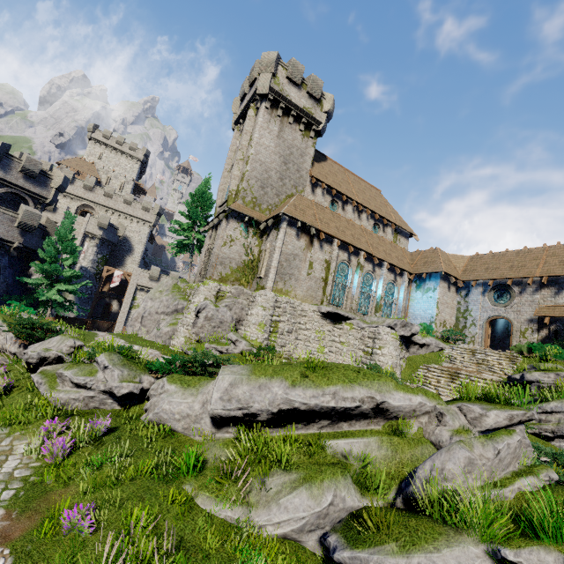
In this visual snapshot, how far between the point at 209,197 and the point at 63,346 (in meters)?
22.5

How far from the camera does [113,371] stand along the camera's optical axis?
998 cm

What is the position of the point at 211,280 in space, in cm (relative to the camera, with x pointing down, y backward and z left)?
(-10, -2064, 513)

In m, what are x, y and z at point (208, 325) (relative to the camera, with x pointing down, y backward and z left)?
(2.82, -18.20, 4.75)

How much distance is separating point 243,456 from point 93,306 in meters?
44.2

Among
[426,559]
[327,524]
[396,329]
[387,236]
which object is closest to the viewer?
[426,559]

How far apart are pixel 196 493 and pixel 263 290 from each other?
13.4 meters

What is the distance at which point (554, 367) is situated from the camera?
565 inches

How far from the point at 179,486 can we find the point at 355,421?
5.16 meters

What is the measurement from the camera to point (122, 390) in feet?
32.0

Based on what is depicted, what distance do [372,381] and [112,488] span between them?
7245 mm

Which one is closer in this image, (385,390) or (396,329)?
(385,390)

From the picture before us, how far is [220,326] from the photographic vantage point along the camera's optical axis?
18266 millimetres

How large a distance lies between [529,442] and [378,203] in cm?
2783

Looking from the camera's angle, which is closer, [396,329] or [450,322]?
[396,329]

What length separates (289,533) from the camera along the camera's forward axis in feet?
20.5

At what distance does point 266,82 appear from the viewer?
76.8 ft

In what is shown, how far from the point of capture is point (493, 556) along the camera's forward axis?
4328 millimetres

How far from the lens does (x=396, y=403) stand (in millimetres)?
8367

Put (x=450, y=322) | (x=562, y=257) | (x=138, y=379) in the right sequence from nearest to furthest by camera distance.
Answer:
(x=138, y=379) → (x=562, y=257) → (x=450, y=322)

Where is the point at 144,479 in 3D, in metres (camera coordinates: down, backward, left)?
(4.74, -6.76, 3.31)

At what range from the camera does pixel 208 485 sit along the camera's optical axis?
22.9 feet

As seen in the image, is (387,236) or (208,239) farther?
(387,236)
